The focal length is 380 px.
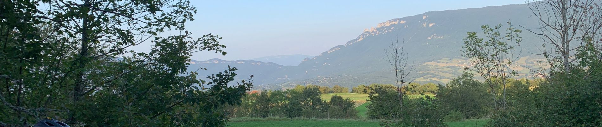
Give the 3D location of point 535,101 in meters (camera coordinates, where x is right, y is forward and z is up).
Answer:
(6.66, 10.81, -1.08)

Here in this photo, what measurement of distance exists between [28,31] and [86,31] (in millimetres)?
536

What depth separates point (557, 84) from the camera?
1011cm

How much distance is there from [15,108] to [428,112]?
9.48 m

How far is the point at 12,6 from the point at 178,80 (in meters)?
1.92

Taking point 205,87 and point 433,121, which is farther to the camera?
point 433,121

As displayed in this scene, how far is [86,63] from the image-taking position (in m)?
4.59

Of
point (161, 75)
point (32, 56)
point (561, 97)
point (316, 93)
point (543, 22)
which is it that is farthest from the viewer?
point (316, 93)

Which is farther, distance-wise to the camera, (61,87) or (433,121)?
(433,121)

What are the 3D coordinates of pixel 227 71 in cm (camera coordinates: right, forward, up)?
(-96, 495, -11)

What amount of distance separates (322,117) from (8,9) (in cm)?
4634

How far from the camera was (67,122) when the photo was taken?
14.1 ft

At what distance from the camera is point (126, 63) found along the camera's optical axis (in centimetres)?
555

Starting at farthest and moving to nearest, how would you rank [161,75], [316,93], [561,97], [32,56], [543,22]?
[316,93]
[543,22]
[561,97]
[161,75]
[32,56]

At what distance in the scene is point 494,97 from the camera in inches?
720

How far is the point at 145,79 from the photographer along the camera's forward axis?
4934mm

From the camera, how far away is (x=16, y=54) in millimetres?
3906

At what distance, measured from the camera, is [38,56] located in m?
4.05

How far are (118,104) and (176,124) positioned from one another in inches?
50.7

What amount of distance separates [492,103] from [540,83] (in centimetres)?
3129

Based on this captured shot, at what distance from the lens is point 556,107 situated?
32.7 ft

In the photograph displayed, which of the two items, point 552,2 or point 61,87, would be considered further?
point 552,2

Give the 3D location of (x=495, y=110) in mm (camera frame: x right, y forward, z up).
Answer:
(7326, 14344, -1770)
